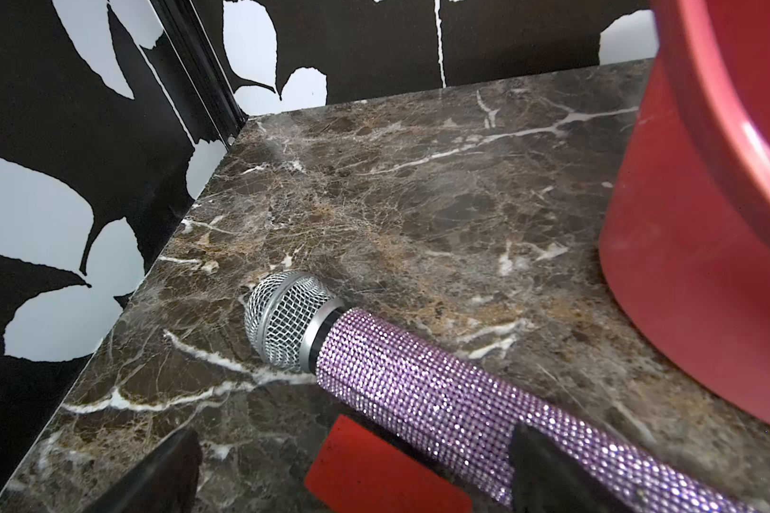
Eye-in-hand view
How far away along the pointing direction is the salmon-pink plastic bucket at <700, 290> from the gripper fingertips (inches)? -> 1.5
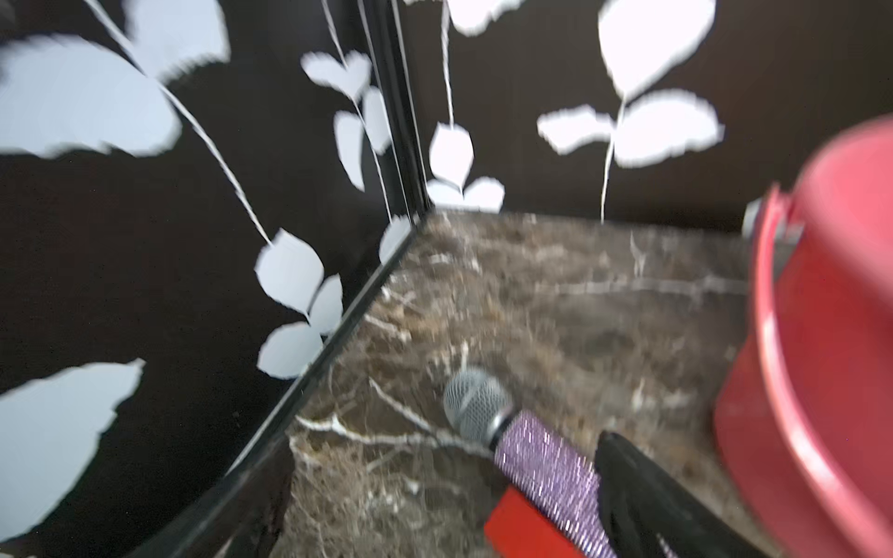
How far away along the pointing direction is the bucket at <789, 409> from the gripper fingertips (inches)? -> 1.3
